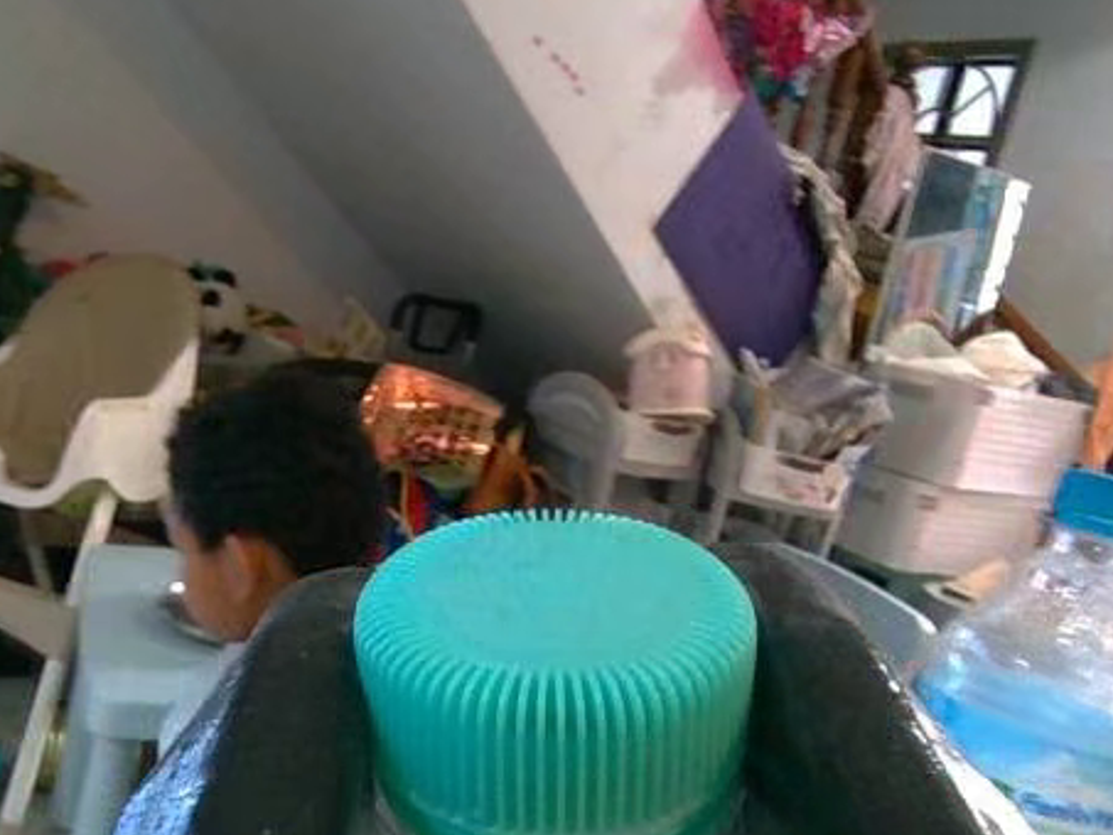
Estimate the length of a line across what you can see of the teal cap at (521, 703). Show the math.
Actual size ≈ 2.7 cm
Endpoints: (369, 703), (748, 703)
Size in the image = 748 - 369 = 379 px
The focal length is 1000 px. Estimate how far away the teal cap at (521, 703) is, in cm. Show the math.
Distance = focal length · actual size / size in the image = 1000 · 2.7 / 379 = 7.1 cm
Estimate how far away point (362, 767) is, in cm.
6.9
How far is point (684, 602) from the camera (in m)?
0.075
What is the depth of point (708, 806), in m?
0.070
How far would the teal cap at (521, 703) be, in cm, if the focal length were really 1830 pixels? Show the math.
Distance = focal length · actual size / size in the image = 1830 · 2.7 / 379 = 13.0 cm
